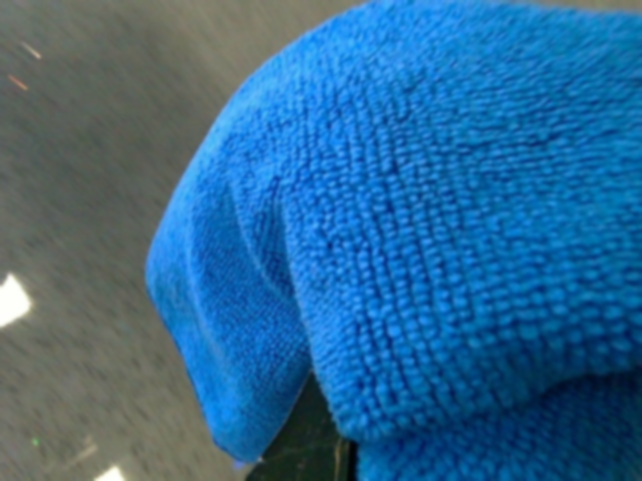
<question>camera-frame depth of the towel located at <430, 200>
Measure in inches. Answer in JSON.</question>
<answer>{"result_in": 2.4}</answer>
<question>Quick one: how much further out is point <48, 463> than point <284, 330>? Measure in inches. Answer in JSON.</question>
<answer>{"result_in": 4.8}</answer>
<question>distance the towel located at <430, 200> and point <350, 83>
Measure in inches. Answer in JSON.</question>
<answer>{"result_in": 1.0}</answer>
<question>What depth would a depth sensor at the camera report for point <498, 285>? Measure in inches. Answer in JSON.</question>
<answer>{"result_in": 2.2}</answer>
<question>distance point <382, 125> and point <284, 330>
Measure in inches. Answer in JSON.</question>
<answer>{"result_in": 2.0}</answer>
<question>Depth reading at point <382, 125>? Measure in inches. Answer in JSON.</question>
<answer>{"result_in": 2.5}</answer>
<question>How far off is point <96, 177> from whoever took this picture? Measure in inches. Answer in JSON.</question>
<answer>{"result_in": 10.4}</answer>
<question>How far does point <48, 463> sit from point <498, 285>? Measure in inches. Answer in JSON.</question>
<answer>{"result_in": 10.2}</answer>
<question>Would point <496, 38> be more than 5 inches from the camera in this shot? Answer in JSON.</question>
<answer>{"result": false}</answer>
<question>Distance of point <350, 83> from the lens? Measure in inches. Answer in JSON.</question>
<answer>{"result_in": 2.8}</answer>
